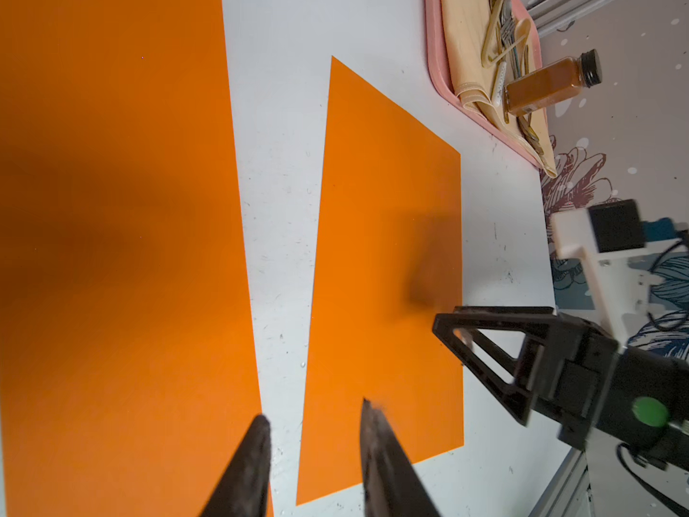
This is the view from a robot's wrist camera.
Prompt: How far sideways must you move the gripper to be aligned with the pink tray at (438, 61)?
Response: Right: 0.134 m.

Prompt: The pink tray: still ahead of the fingertips after they advance 0.26 m in the direction they face?
Response: Yes.

